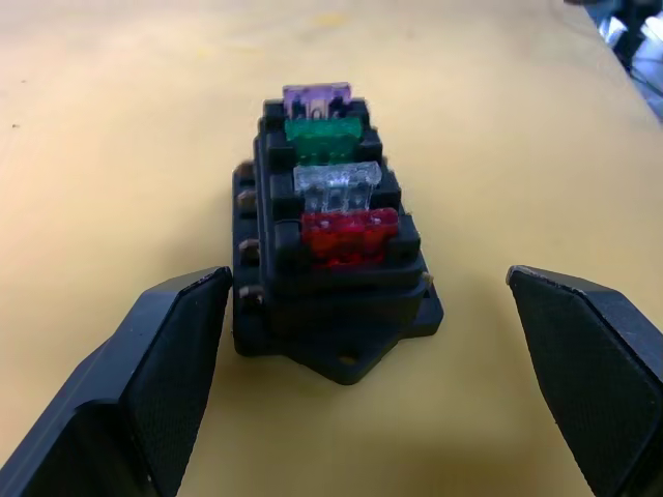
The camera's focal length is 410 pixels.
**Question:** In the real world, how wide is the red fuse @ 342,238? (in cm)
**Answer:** approximately 1.2cm

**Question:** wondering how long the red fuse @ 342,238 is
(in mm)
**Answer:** approximately 20mm

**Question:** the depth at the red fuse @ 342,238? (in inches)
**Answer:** approximately 3.4in

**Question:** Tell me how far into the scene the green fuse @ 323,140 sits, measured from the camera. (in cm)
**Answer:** approximately 10.6cm

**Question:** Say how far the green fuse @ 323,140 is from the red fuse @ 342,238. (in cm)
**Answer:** approximately 3.2cm

